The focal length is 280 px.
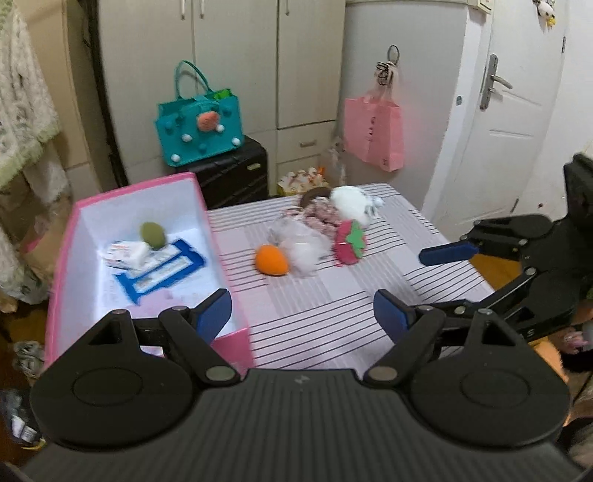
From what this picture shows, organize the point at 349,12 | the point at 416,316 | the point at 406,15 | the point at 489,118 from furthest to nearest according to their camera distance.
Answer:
the point at 349,12 → the point at 489,118 → the point at 406,15 → the point at 416,316

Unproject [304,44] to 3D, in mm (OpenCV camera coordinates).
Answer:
(20, -809, 1018)

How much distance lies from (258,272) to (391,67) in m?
0.942

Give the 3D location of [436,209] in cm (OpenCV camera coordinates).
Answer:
(56.6, -8.1, 104.8)

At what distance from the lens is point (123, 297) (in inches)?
13.17

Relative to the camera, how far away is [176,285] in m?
0.362

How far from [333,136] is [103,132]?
1.179 m

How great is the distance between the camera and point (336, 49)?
1105 millimetres

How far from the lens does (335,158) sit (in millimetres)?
1369

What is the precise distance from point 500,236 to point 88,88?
1401 mm

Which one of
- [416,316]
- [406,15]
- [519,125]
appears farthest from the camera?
[519,125]

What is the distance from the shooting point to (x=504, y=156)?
1008 millimetres

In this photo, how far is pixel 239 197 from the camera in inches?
41.90

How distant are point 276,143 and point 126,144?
688 mm

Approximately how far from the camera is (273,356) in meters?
0.299

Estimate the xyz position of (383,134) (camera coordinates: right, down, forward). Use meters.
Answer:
(0.326, -0.366, 0.993)

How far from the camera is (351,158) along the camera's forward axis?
1.328 metres

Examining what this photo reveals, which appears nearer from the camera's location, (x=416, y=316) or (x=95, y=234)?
(x=416, y=316)

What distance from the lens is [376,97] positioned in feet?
3.337

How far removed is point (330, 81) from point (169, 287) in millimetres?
1206

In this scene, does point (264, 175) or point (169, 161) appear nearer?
point (169, 161)

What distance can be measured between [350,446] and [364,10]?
4.542 feet

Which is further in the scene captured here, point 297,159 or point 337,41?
point 297,159
